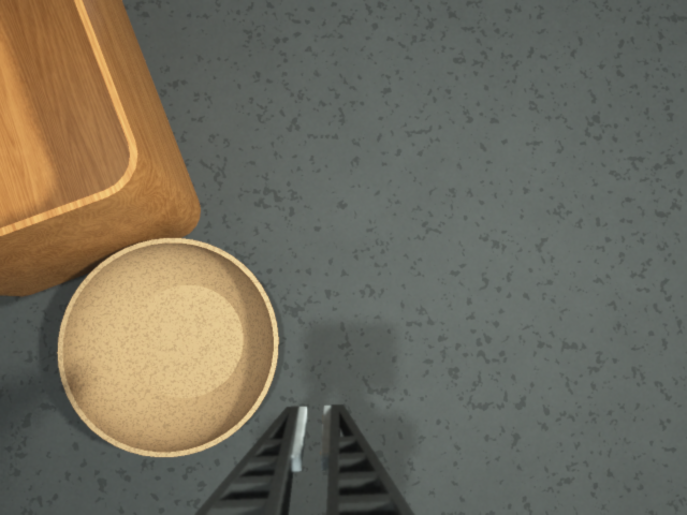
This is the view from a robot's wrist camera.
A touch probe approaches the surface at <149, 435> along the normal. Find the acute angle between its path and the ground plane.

about 24 deg

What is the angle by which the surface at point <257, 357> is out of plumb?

about 40 deg

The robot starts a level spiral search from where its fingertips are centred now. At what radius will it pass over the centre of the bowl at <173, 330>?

about 0.104 m

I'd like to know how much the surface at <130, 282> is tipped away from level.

about 52 deg

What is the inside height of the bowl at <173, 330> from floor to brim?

about 0.050 m

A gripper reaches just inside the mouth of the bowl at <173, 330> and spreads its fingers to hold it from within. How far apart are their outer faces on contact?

about 0.149 m

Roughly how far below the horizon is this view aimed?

about 83 deg

